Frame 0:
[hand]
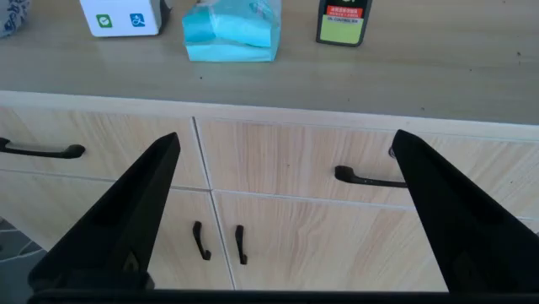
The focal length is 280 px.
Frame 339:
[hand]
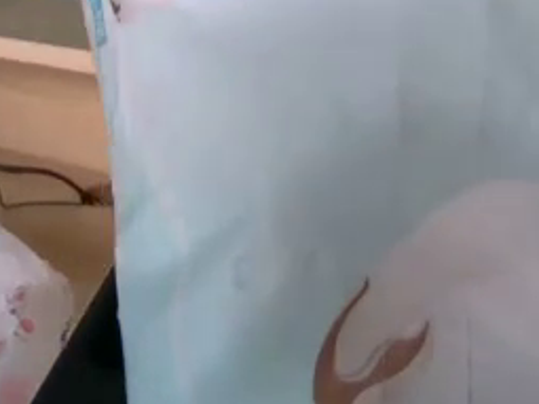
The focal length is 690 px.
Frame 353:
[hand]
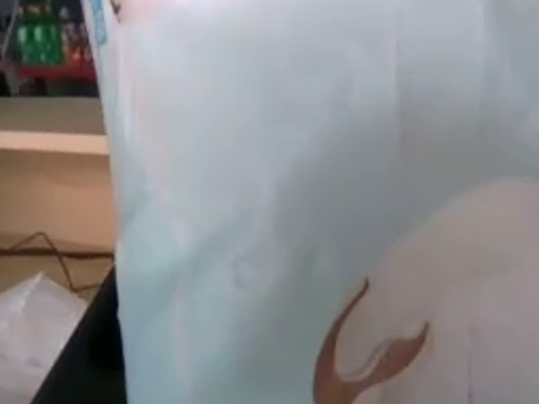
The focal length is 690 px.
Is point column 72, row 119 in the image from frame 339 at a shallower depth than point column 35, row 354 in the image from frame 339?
no

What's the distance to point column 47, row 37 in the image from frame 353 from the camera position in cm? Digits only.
230.4

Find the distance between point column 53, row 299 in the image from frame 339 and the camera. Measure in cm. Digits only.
47.4

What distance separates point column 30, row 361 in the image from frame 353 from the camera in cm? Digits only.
52.3

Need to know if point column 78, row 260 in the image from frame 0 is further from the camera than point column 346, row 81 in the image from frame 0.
no

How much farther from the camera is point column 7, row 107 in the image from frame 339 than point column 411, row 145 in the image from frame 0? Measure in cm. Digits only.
57.7

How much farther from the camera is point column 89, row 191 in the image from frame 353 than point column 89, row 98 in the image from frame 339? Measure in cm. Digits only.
11.6

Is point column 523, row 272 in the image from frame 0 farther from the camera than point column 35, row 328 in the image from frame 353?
no

